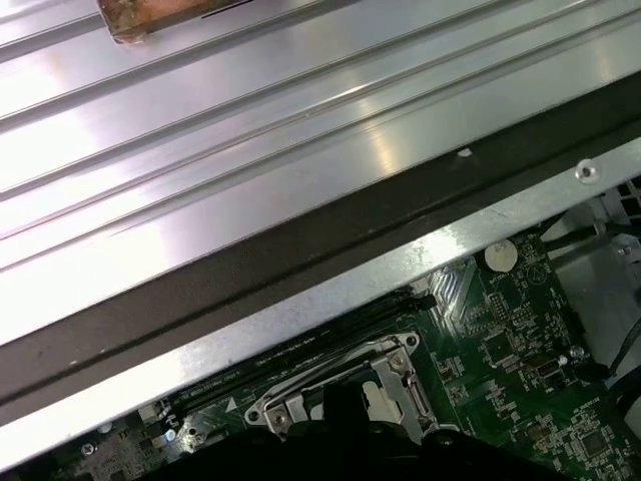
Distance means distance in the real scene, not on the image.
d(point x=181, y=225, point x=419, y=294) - 142 millimeters
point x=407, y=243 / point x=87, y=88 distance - 243 millimeters
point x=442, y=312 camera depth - 225 millimeters
